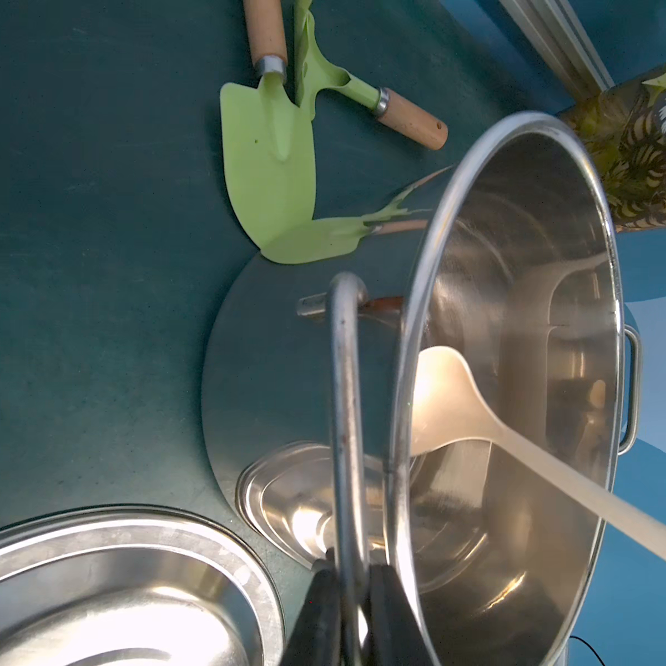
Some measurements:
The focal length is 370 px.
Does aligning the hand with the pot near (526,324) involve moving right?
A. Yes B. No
A
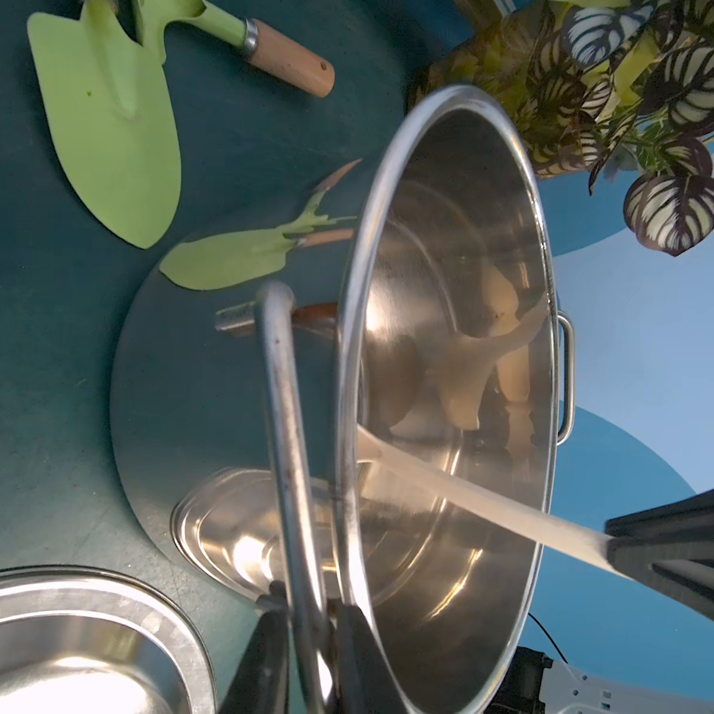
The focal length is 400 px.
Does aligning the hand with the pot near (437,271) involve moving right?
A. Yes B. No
A
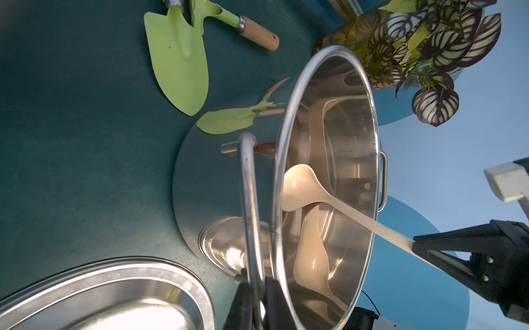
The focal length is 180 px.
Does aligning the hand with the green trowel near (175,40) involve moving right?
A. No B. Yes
A
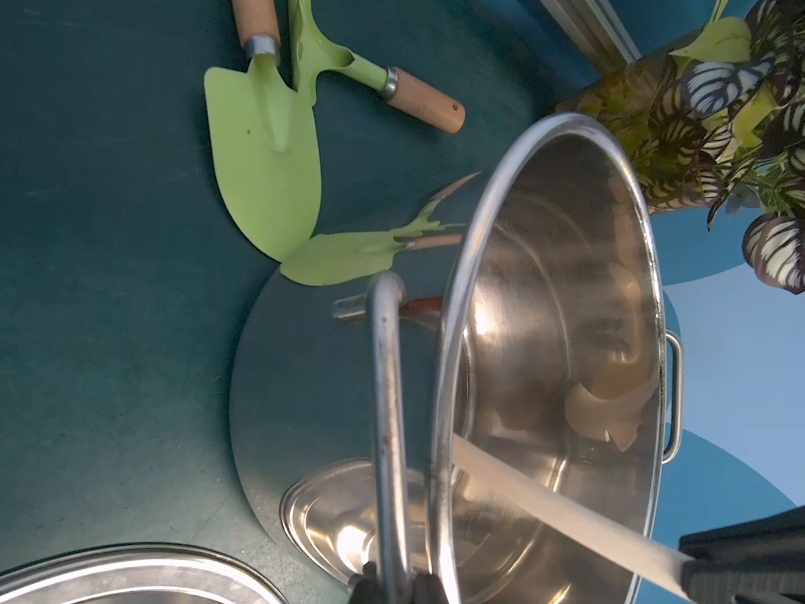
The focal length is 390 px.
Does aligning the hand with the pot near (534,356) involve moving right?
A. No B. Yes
B
